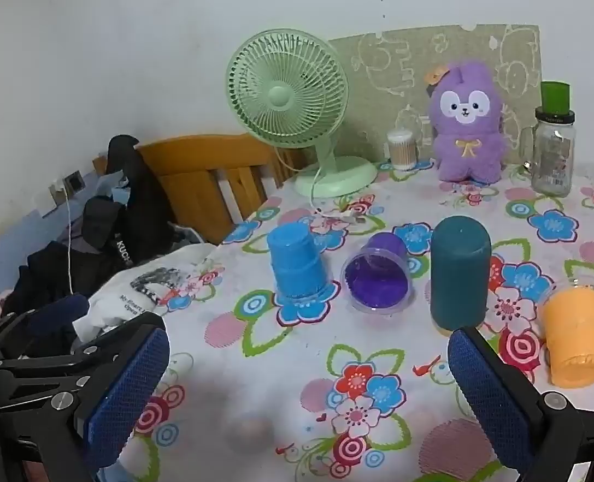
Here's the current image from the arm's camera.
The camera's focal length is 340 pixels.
Question: ok so the green fan at 292,99 and the point at 431,174, which one is further away from the camera in this shot
Answer: The point at 431,174.

Question: Measure the straight-line distance from the purple cup at 377,275 to the orange cup at 576,334. [mm]
Answer: 249 mm.

Question: The purple plush toy at 466,126 is how far from the green cap at 556,98 (mm)?
Answer: 172 mm.

Question: Report the depth value at the purple plush toy at 466,126. [mm]
Answer: 504 mm.

Question: Next: the blue cup at 297,261 or the dark teal cup at 459,275, which is closer to the camera?
Answer: The dark teal cup.

Question: quick q: the green cap at 556,98 farther from cam than the orange cup at 576,334? (Y/N)
Answer: Y.

